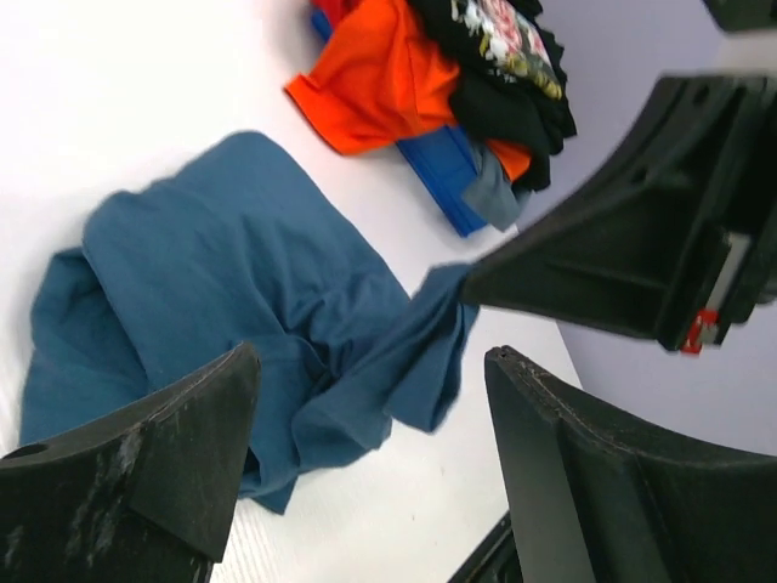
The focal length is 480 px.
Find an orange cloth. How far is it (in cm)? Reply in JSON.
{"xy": [379, 88], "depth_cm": 50.3}
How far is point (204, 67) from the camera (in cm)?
42.8
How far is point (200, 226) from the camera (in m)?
0.291
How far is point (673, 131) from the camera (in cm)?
17.0
